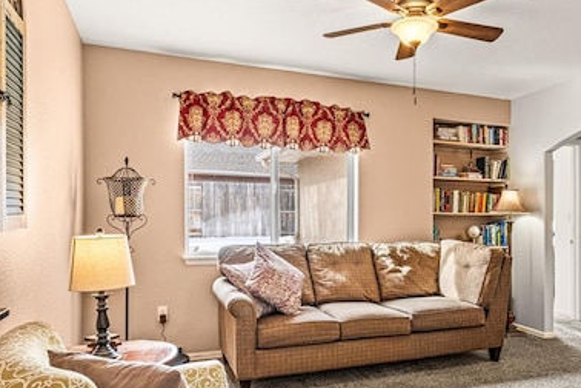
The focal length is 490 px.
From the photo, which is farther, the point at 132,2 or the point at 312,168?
the point at 312,168

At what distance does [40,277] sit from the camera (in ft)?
8.16

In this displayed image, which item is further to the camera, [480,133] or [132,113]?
[480,133]

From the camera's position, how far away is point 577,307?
5.27m

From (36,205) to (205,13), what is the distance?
1603 millimetres

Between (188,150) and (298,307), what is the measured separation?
1666mm

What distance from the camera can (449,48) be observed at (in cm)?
374

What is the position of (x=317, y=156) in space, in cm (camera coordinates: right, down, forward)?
(27, -35, 467)

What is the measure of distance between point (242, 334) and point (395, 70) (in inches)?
104

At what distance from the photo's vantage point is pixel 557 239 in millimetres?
5622

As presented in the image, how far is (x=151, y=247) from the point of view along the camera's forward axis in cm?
409

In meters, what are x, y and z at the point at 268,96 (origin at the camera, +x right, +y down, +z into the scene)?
(-0.17, -0.85, 4.41)

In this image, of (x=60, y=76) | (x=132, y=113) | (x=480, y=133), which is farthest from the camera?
(x=480, y=133)

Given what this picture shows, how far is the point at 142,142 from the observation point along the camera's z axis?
13.5 feet

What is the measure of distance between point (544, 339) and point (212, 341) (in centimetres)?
311

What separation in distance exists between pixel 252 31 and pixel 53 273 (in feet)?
6.60

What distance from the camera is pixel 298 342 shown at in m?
3.31

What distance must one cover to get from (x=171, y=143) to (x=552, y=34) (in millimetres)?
3024

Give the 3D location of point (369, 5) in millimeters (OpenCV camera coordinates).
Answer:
(495, -1144, 3028)

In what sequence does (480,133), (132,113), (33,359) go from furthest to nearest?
(480,133), (132,113), (33,359)

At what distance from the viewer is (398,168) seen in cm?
480

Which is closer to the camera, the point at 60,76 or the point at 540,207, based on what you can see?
the point at 60,76

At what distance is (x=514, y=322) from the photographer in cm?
487
